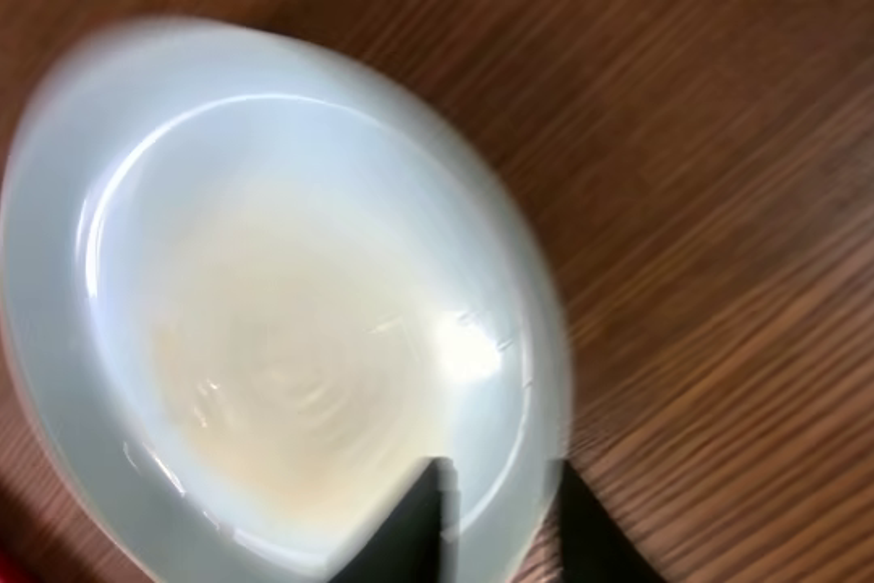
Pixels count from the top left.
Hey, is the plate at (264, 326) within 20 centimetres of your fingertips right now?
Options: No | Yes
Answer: Yes
